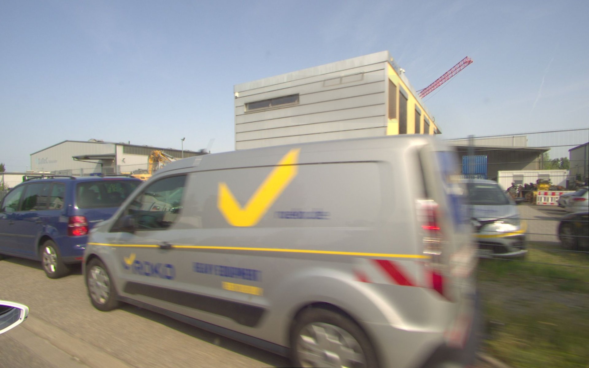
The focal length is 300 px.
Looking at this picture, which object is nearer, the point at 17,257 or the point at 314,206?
the point at 314,206

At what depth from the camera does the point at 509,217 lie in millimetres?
4839

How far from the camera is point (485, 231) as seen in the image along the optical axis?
16.4ft

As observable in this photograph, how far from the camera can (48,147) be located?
201 ft

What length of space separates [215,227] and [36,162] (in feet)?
273

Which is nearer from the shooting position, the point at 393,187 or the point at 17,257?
the point at 393,187

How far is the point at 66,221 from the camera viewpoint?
15.7 ft

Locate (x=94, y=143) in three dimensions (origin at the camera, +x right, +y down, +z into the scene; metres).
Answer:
(-34.69, -7.57, 51.99)

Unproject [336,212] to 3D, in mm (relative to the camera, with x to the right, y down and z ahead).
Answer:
(280, 145, 2019)

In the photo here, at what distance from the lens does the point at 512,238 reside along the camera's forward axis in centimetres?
493

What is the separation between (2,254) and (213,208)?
6564mm

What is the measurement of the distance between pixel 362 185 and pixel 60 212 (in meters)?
5.06

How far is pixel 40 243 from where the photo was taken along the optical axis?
511cm

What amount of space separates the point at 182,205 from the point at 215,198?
40 cm

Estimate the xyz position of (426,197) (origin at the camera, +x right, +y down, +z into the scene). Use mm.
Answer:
(767, 45, 1755)

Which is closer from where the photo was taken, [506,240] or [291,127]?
[506,240]

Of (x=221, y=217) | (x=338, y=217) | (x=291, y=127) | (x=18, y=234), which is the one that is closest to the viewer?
(x=338, y=217)

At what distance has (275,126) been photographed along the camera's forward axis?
18470 millimetres

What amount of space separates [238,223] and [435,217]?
145 centimetres

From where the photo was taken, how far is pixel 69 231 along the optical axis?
4745 millimetres

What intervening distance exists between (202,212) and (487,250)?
4.72m

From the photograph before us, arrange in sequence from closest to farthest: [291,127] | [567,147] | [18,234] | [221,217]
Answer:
[221,217] → [567,147] → [18,234] → [291,127]

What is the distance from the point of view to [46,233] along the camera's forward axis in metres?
4.98
